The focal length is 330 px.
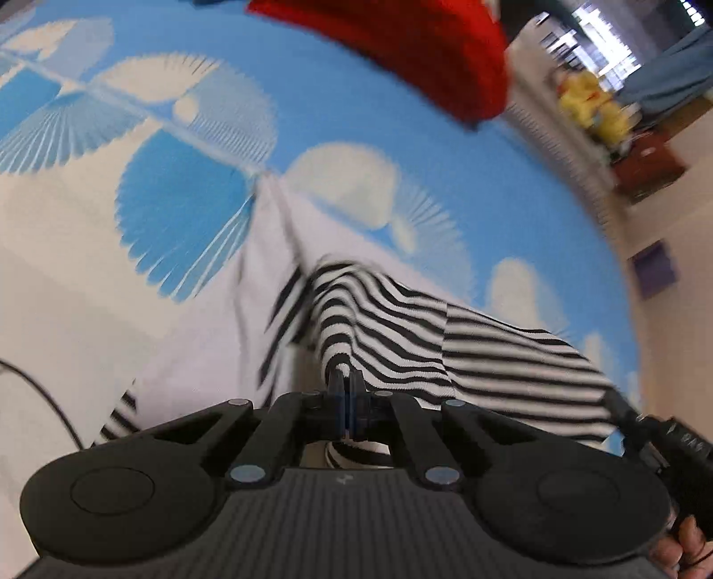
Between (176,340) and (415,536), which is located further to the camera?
(176,340)

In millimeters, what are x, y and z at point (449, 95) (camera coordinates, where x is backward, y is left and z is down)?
(-568, -207, -417)

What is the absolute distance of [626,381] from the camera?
60.7cm

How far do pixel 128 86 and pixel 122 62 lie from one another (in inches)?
2.68

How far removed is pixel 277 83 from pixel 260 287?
322 millimetres

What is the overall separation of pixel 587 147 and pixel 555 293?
0.906 m

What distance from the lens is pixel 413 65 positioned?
53.1 cm

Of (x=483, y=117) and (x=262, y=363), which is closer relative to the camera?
(x=262, y=363)

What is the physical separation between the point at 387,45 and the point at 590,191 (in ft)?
3.675

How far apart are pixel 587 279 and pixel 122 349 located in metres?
0.888

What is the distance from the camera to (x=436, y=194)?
45.1 centimetres

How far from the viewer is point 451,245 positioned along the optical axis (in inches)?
16.51

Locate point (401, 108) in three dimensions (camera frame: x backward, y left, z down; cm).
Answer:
(-51.7, -9.4, -33.6)

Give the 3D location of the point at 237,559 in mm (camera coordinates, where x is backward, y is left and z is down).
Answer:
(-37, 17, 40)

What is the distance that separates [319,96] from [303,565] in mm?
508

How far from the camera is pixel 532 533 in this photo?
39 mm

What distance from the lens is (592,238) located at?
0.825 meters

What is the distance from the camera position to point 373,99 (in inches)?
19.17

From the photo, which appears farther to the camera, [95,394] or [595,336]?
[595,336]

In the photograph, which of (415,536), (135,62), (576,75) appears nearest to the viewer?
(415,536)

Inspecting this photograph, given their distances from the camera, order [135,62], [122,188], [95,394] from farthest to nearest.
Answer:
[135,62]
[122,188]
[95,394]

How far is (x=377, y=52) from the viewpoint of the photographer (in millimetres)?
524

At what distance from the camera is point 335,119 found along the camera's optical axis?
1.351 feet
